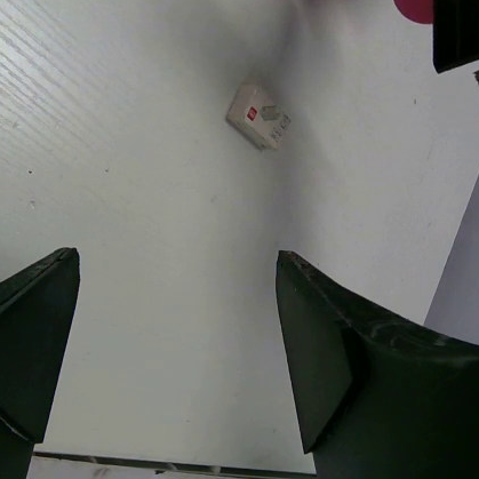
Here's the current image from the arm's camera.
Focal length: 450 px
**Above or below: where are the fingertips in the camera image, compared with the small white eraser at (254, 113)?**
Below

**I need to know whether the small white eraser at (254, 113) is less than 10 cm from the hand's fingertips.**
No

